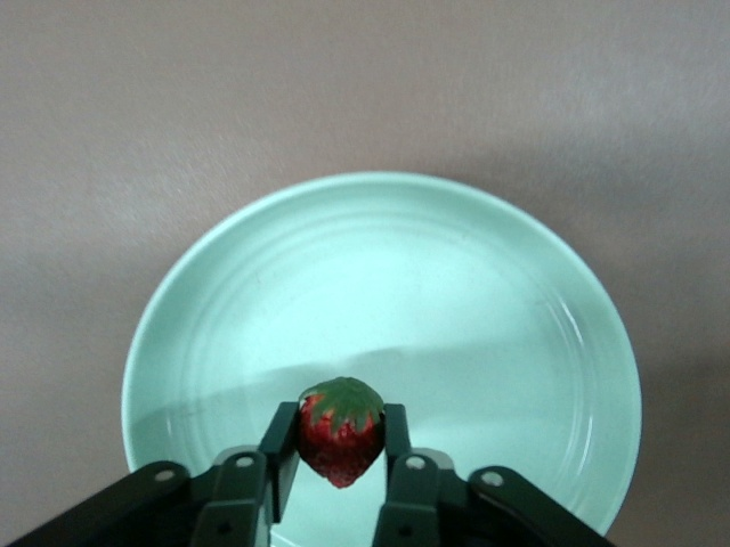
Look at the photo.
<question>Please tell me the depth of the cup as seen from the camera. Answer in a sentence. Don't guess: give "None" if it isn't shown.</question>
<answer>None</answer>
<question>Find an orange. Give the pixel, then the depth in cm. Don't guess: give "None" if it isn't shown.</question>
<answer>None</answer>
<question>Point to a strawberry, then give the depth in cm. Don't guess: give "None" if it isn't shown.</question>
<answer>column 338, row 430, 13.9 cm</answer>
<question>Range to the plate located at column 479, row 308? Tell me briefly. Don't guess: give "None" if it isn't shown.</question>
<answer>Approximately 17.9 cm.</answer>
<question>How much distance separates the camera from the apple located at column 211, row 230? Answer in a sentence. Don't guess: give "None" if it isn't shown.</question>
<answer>None</answer>
